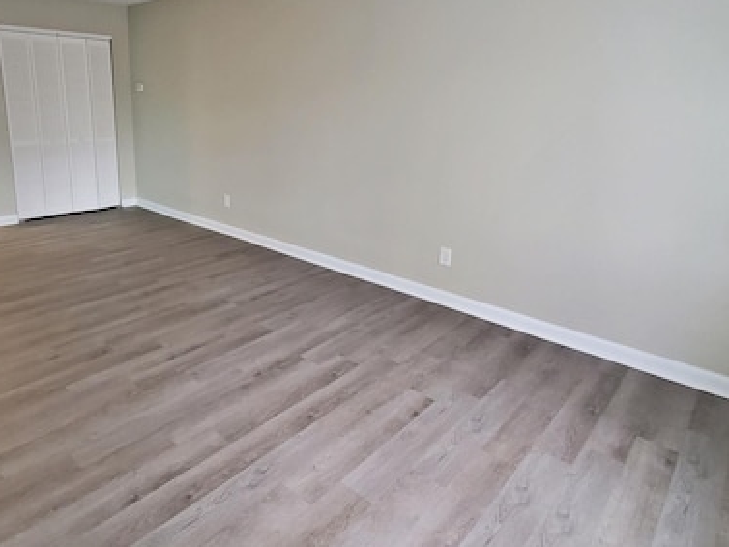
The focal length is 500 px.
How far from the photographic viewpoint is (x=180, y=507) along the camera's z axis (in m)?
1.82

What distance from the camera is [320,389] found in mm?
2605

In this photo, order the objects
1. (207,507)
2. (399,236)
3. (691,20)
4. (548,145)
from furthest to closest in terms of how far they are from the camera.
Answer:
(399,236), (548,145), (691,20), (207,507)

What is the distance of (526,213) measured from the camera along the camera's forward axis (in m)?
3.24

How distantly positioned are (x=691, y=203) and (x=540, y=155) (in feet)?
2.47

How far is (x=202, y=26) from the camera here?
4577 millimetres

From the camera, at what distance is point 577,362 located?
312 cm

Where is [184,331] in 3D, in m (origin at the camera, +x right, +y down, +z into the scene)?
(-1.15, 0.36, 3.03)

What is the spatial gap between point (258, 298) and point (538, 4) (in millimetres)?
2551

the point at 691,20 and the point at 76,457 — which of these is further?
the point at 691,20

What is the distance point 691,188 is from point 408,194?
1.60 m

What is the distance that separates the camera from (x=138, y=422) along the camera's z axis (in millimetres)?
2200

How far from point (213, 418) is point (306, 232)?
2.37 meters

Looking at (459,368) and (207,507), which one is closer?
(207,507)

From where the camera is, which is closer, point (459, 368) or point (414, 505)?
point (414, 505)

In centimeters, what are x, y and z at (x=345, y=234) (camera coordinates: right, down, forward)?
(-20, -34, 416)

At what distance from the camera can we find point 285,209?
14.8 feet

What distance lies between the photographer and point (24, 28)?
445 cm

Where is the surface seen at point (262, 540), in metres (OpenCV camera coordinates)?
(-0.37, 0.89, 1.75)

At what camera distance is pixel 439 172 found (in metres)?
3.50

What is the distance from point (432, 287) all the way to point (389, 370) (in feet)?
3.52

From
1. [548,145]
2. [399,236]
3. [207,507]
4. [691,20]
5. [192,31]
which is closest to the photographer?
[207,507]

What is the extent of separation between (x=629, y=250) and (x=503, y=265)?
70 cm
